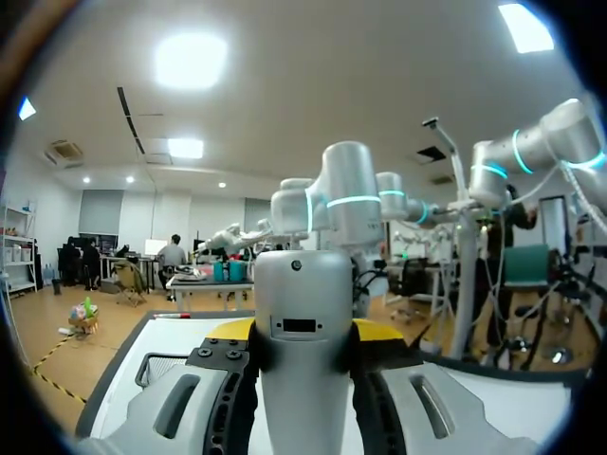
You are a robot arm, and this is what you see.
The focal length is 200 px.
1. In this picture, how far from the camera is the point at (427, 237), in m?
3.04 m
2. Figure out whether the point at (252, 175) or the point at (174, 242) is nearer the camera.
The point at (174, 242)
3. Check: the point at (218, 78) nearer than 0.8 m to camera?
No
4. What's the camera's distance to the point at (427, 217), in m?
0.83 m
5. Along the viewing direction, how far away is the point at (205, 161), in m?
3.26 m
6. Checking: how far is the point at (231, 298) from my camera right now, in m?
3.80 m
